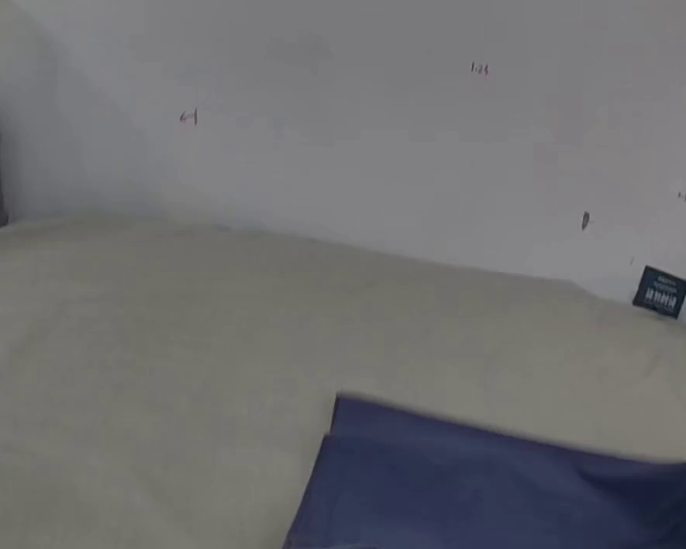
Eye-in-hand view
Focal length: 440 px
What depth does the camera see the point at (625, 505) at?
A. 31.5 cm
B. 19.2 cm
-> A
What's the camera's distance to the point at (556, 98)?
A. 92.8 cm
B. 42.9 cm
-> A
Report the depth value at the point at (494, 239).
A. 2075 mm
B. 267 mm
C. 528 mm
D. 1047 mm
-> D
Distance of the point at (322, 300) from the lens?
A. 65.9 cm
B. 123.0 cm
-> A
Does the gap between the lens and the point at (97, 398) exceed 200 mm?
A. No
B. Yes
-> B
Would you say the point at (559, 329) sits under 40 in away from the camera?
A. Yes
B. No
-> A
